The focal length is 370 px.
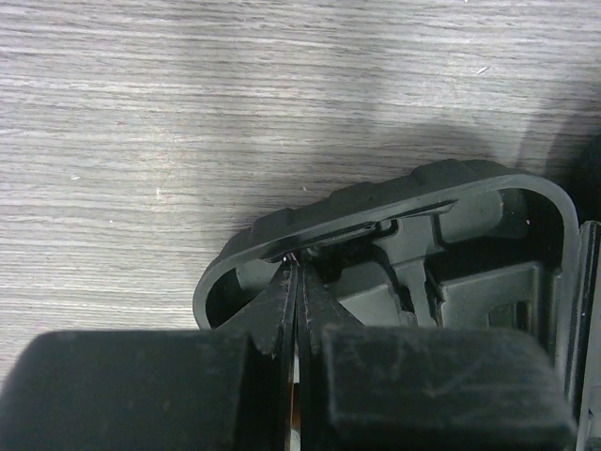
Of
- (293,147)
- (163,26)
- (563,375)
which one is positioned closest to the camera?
(163,26)

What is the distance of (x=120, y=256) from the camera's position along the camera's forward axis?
167 mm

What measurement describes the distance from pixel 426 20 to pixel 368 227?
7.6cm

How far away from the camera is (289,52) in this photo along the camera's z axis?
0.126m

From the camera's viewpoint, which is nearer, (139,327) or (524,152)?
(524,152)

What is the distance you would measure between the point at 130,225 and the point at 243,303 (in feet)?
0.200

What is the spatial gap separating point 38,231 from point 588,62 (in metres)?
0.227

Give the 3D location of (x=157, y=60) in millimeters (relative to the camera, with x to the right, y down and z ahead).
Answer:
(-49, -57, 126)

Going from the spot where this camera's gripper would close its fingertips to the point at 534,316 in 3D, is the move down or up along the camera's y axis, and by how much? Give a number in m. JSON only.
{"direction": "down", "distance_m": 0.021}

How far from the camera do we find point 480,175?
12.0 centimetres

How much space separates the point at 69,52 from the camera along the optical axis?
124 mm

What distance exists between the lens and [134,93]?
13.1cm

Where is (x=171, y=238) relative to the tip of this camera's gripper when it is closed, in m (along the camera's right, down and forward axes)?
(-0.055, -0.012, 0.013)

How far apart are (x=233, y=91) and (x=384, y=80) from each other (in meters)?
0.054

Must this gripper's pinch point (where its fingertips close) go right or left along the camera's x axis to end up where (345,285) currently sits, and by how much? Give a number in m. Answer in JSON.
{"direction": "right", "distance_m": 0.020}

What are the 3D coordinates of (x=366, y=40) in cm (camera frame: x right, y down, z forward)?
(2.2, -6.3, 12.4)

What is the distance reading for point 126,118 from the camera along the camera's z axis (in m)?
0.136

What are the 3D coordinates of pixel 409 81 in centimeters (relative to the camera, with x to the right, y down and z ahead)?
(3.9, -5.2, 13.1)

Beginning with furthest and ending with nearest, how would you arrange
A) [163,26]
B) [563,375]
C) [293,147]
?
[563,375] > [293,147] > [163,26]

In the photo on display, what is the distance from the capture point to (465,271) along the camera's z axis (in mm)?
146

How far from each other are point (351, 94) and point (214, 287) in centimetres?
8.9

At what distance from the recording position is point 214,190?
151 mm

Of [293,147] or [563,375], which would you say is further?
[563,375]

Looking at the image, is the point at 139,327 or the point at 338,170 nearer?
the point at 338,170

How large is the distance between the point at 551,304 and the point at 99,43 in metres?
0.193

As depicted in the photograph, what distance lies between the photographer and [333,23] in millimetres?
121

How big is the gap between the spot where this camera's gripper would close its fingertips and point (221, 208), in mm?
40
